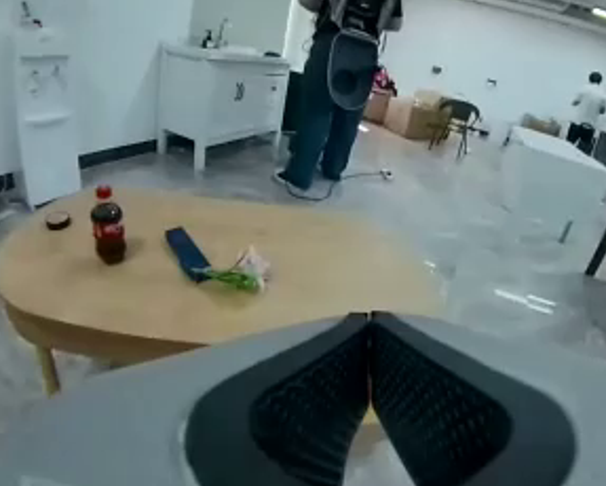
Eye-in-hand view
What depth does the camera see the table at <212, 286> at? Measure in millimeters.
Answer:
663 mm
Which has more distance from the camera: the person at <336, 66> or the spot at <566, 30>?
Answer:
the spot at <566, 30>
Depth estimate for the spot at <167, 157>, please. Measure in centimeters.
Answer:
232.4 cm
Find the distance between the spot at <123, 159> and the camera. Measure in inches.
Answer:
86.3 in
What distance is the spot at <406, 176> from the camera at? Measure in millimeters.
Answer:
2733 mm
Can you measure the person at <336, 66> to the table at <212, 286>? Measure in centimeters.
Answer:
146.2 cm
